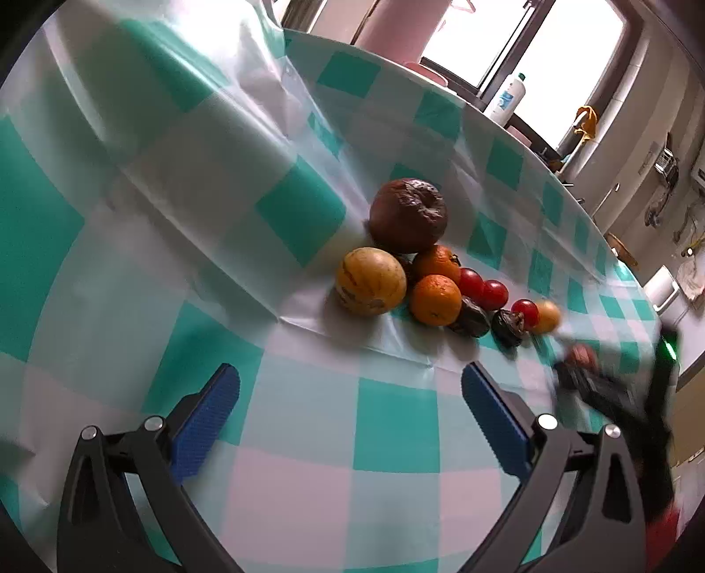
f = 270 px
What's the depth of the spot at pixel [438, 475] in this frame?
12.7 cm

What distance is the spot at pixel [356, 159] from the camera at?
24.4 cm

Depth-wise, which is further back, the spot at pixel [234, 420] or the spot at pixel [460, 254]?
the spot at pixel [460, 254]

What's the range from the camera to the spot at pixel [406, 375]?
16.9 cm

